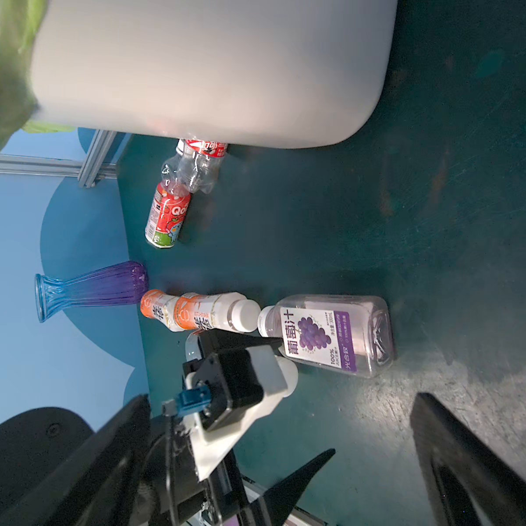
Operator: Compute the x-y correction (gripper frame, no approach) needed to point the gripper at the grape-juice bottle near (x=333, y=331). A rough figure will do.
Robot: right by 6cm / down by 11cm
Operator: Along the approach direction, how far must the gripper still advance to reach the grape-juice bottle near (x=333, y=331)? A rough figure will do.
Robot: 15cm
